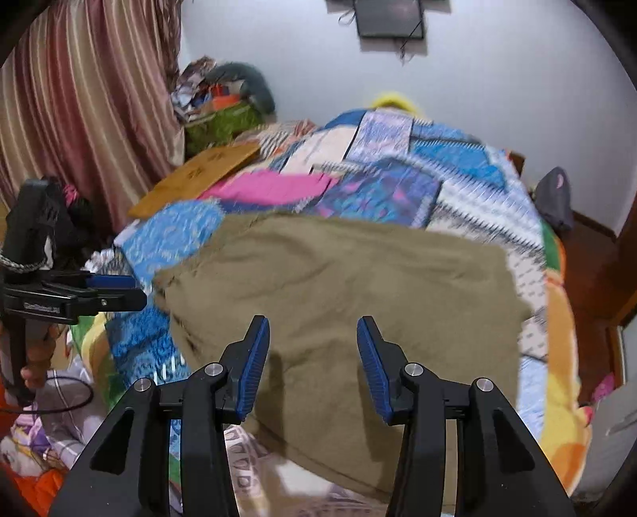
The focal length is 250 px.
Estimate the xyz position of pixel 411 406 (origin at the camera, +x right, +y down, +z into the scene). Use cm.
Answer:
(3.1, 4.4, 6.3)

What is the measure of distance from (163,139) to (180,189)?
3.771ft

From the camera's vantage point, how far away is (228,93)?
4.613 feet

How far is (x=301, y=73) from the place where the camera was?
52.26 inches

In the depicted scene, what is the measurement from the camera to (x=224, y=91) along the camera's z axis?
1383 millimetres

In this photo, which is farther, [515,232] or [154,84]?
[154,84]

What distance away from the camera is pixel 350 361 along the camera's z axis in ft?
0.47

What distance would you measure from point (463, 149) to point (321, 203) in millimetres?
450

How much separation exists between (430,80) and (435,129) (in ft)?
2.76

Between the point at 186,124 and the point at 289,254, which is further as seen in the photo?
the point at 186,124

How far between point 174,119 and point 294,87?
0.94 meters

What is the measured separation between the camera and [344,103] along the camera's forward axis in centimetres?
139.9

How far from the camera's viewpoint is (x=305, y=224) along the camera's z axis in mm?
238

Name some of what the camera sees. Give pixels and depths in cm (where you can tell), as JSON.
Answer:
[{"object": "wooden board", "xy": [195, 179], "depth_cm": 76.9}, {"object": "striped curtain", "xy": [80, 100]}]

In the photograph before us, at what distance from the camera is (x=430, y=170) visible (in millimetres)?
406

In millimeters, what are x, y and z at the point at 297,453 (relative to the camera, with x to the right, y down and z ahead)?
(-8, 109, 111)

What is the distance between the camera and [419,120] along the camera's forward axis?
685mm

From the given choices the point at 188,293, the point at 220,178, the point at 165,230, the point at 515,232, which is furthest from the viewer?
the point at 220,178
